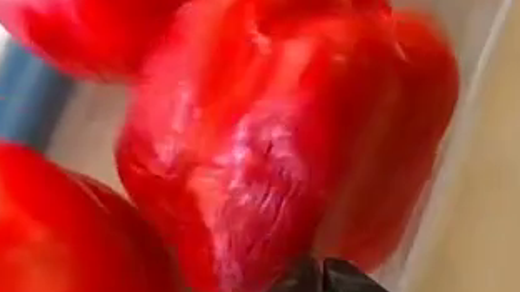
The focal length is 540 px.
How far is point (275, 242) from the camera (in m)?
0.105
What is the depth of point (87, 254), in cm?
11.9
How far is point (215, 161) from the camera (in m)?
0.107
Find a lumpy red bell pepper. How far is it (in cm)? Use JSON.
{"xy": [292, 110], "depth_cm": 10.0}
